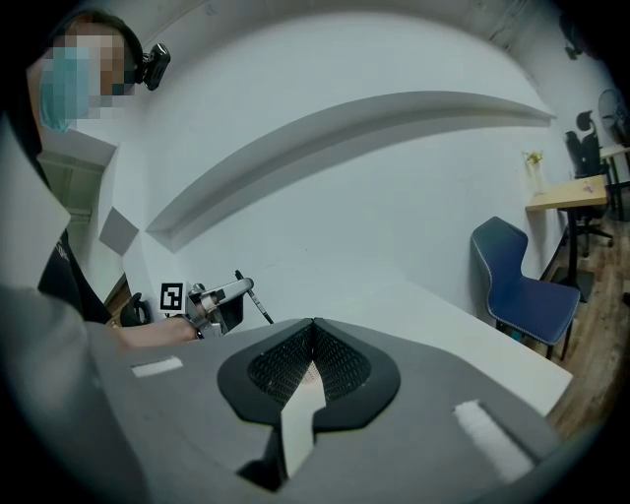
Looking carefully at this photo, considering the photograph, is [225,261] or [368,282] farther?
[225,261]

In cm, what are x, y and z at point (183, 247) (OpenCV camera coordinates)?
(-77.1, -0.2, 69.1)

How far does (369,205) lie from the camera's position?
22.75 inches

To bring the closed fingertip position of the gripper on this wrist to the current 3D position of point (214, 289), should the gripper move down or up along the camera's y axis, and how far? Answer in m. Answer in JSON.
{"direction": "down", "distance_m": 0.030}

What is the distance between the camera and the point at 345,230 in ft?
1.948

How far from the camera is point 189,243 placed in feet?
2.245

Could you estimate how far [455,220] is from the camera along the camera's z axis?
53.5 cm

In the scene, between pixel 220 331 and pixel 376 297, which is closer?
pixel 220 331

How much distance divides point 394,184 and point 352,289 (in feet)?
1.571

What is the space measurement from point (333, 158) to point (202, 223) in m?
0.726

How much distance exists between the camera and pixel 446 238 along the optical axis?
1.787 ft

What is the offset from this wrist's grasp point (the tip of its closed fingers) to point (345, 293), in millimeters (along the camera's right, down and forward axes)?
(124, 140, 498)

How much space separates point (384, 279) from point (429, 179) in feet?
1.617

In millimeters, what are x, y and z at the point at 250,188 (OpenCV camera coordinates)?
(-307, -275, 628)

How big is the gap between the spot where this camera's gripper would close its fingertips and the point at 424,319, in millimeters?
383

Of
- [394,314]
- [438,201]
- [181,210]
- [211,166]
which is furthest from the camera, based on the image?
[181,210]

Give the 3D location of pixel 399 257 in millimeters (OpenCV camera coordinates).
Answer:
(342, 40, 574)

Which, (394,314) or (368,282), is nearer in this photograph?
(394,314)

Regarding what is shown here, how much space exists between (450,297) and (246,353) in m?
0.856

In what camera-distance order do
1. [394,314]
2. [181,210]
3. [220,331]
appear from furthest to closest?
[181,210] → [394,314] → [220,331]

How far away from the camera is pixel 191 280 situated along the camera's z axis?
0.695 m

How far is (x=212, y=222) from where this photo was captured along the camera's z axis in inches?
25.97

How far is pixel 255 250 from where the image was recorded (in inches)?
25.17

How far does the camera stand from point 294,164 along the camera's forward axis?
60.2 cm

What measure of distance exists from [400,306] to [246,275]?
0.641m

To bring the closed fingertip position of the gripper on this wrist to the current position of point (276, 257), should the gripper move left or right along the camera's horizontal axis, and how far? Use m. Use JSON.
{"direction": "left", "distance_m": 0.170}

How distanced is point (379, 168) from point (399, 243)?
12.92 inches
